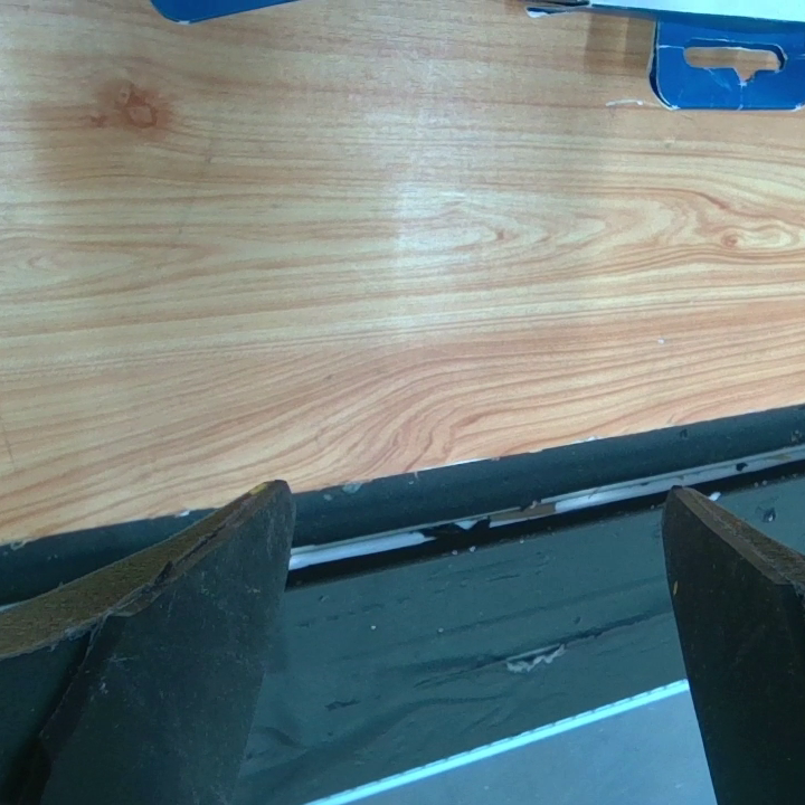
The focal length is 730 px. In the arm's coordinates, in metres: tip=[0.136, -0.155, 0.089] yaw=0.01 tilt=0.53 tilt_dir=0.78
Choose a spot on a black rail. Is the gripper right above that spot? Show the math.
Black rail: pixel (562, 587)
Going straight down, the gripper lands at: (370, 343)
Offset right in the picture ≈ 0.075 m
Offset up in the picture ≈ -0.125 m
Picture right, in the arm's axes = (cos(yaw), sin(yaw)) = (cos(0.01), sin(0.01)) = (1.000, 0.010)
Picture up, in the arm's axes = (-sin(yaw), cos(yaw)) = (-0.010, 1.000)
Move = offset right × picture right + offset up × picture up = 0.075 × (1.000, 0.010) + (-0.125) × (-0.010, 1.000) = (0.076, -0.124) m
Goal = tip + move = (0.136, -0.155) + (0.076, -0.124) = (0.212, -0.279) m
Length of the move = √(0.076² + (-0.124)²) = 0.145 m
Lined up (within 0.02 m)? 0.145 ≥ 0.02, so no
